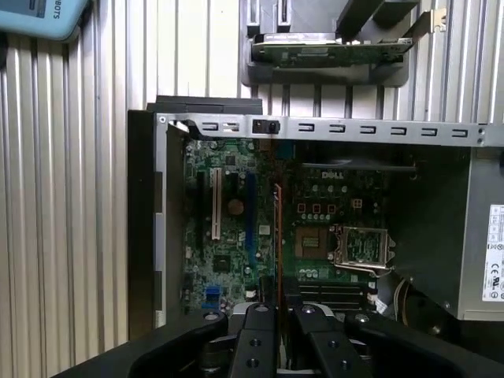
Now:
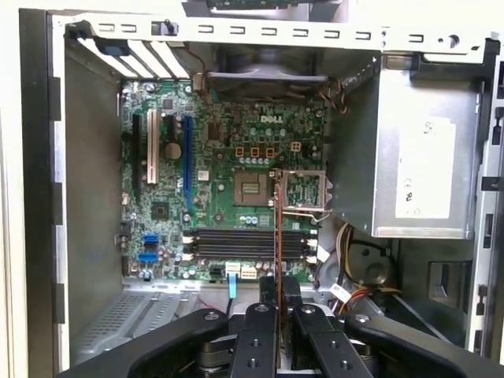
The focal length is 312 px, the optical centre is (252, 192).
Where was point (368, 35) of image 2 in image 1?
[464, 133]
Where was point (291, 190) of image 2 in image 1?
[351, 244]
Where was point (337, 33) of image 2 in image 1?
[434, 131]
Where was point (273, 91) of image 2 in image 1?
hidden
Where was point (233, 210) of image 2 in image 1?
[293, 263]
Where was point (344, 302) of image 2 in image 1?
hidden
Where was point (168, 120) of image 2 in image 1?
[232, 178]
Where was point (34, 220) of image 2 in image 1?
[135, 307]
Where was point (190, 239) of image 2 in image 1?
[252, 291]
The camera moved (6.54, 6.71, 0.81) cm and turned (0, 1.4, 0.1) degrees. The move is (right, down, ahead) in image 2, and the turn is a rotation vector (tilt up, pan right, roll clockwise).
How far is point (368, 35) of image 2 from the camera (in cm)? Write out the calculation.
Same point in image 1: (464, 133)
Lens distortion: small
Corrected for the turn = (464, 133) rotated by (0, -1.4, -0.1) degrees = (453, 134)
Parallax in y = 134 - 35 = 99 px
Pixels from centre = 134 - 192 = -58 px
Depth = (focal length * move down - pixels from centre * move ahead) / parallax = (312 * 6.71 - (-58) * 0.81) / 99 = (2093.52 - (-46.98)) / 99 = 2140.5 / 99 = 21.6 cm
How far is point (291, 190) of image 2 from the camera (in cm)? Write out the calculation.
Same point in image 1: (351, 244)
Lens distortion: small
Corrected for the turn = (351, 244) rotated by (0, -1.4, -0.1) degrees = (343, 243)
Parallax in y = 243 - 190 = 53 px
Pixels from centre = 243 - 192 = 51 px
Depth = (focal length * move down - pixels from centre * move ahead) / parallax = (312 * 6.71 - 51 * 0.81) / 53 = (2093.52 - 41.31) / 53 = 2052.21 / 53 = 38.7 cm
